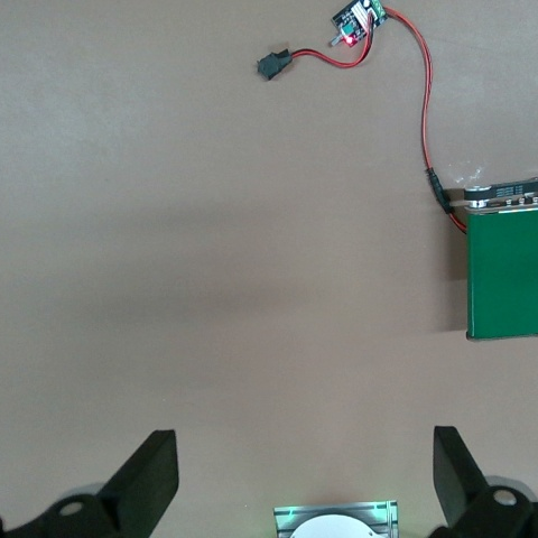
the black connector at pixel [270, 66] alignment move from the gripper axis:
left: 6 centimeters; up: 26 centimeters
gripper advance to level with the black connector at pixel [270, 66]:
33 centimeters
